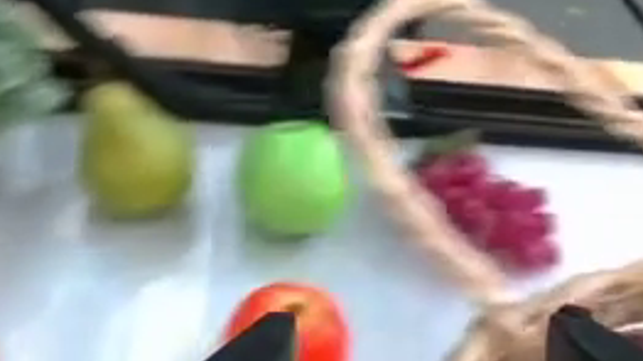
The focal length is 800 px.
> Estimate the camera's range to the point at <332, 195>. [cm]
It's 53.7 centimetres away.
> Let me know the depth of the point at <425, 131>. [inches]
About 26.9 inches.
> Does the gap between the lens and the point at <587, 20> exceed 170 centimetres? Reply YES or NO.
YES.
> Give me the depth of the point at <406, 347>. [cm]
Approximately 49.9 centimetres.
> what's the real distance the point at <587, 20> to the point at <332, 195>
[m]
Around 2.736 metres, point to point.
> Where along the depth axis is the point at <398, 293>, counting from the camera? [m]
About 0.536 metres.
